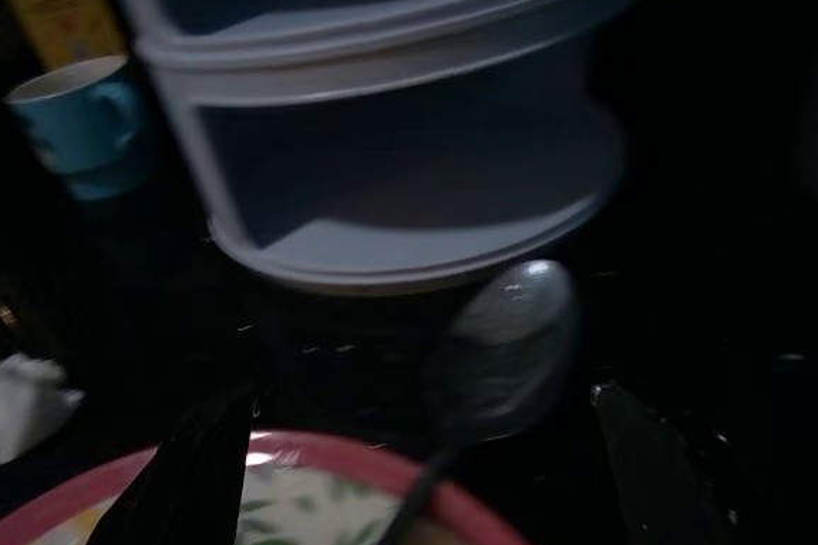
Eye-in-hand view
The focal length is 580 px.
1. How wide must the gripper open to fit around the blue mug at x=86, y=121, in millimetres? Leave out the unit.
80
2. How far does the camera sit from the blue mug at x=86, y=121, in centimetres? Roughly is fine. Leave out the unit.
38
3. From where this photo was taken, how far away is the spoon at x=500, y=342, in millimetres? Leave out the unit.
222
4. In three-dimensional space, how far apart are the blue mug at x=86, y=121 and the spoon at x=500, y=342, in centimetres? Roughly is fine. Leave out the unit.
31
